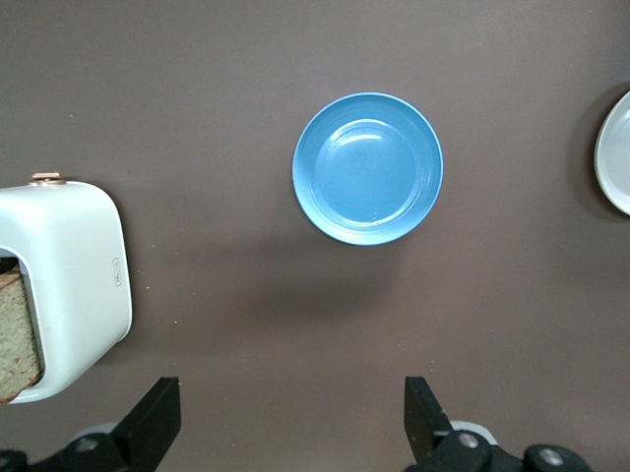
Where along the depth axis is the spot at pixel [225, 167], counting from the camera, in centimeters?
51.6
the depth at the spot at pixel [337, 99], in centimeters?
50.3
Find the distance between the spot at pixel [162, 20] and the spot at pixel [337, 99]. (Unit: centimeters)
24.1
Is the spot at pixel [162, 20] less than 80 centimeters from the camera? Write 1 for yes and 0 for no.
1
Is the spot at pixel [296, 269] less than 130 centimeters from the camera? Write 1 for yes and 0 for no.
1
Range to the spot at pixel [226, 112], in centimeters?
50.1
Could you estimate how far the spot at pixel [339, 210] is from the camera, in centimeters?
52.7
